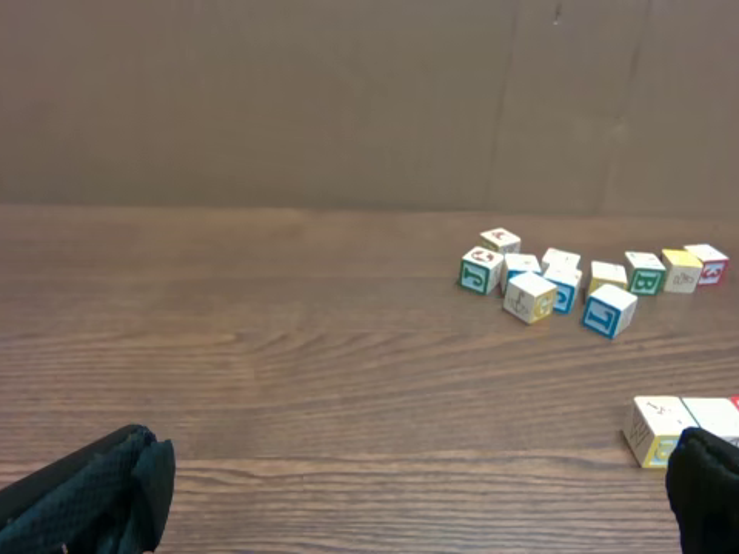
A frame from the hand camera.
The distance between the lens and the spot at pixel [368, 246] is 21.0 inches.
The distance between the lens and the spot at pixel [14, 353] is 14.9 inches.
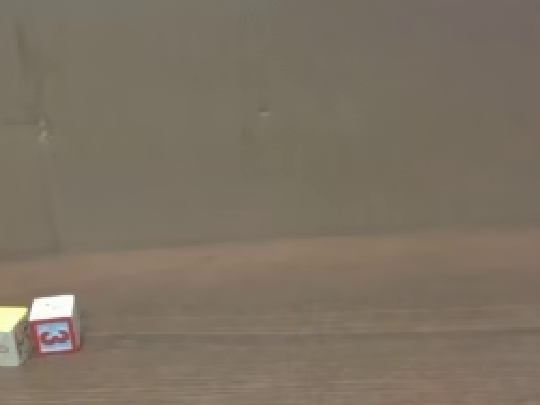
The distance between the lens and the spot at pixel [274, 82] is 23.0 inches.
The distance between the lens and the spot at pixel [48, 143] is 23.4 inches.
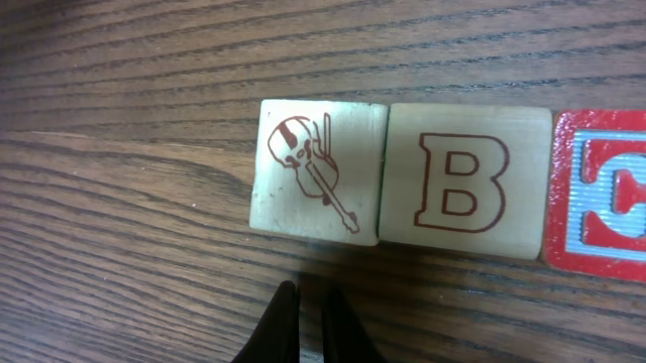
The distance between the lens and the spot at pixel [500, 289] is 3.5 inches.
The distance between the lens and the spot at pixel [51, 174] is 5.2 inches.
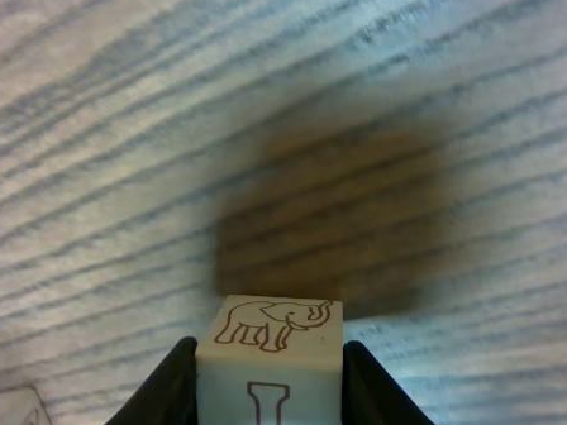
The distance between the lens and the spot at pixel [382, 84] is 3.8 inches.
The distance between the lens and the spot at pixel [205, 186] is 4.2 inches.
